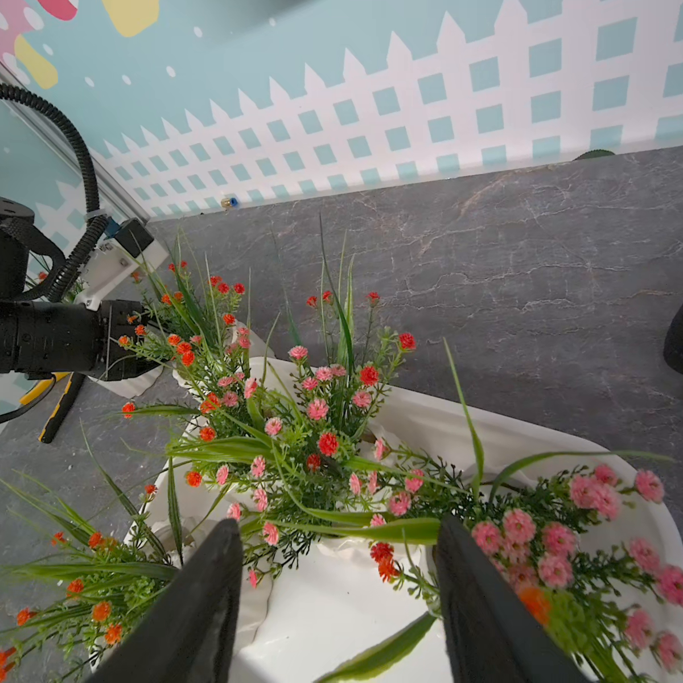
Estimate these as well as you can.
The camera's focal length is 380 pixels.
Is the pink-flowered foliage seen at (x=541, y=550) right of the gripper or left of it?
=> right
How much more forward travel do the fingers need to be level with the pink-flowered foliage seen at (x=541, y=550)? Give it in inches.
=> 1.0
